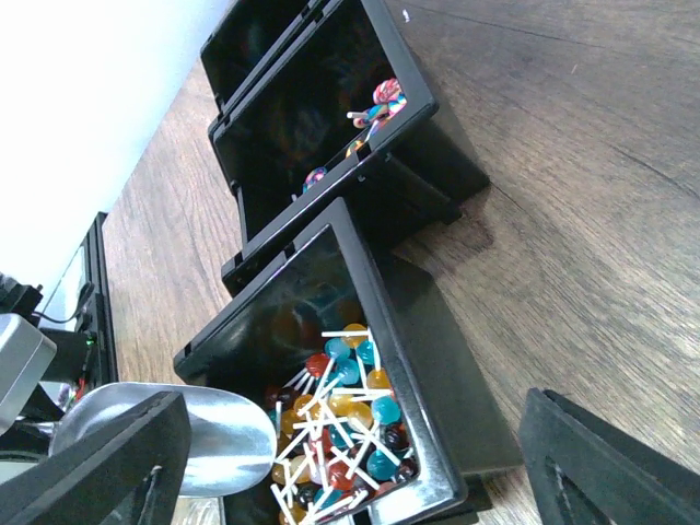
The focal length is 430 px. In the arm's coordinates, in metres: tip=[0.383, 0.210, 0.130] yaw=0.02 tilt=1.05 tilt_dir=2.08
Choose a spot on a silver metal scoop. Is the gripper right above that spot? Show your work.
Silver metal scoop: pixel (234, 442)
Going straight down, the gripper lands at: (438, 425)
Gap right in the picture ≈ -0.149 m
Gap up in the picture ≈ -0.001 m
Picture right, in the arm's axes = (cos(yaw), sin(yaw)) = (cos(0.02), sin(0.02)) = (1.000, 0.020)
Picture up, in the arm's axes = (-sin(yaw), cos(yaw)) = (-0.020, 1.000)
Move = gap right × picture right + gap up × picture up = -0.149 × (1.000, 0.020) + (-0.001) × (-0.020, 1.000) = (-0.149, -0.004) m
Target = tip + move = (0.383, 0.210) + (-0.149, -0.004) = (0.234, 0.206) m
Distance to move = √((-0.149)² + (-0.004)²) = 0.149 m
Lined up (within 0.02 m)? 0.149 ≥ 0.02, so no
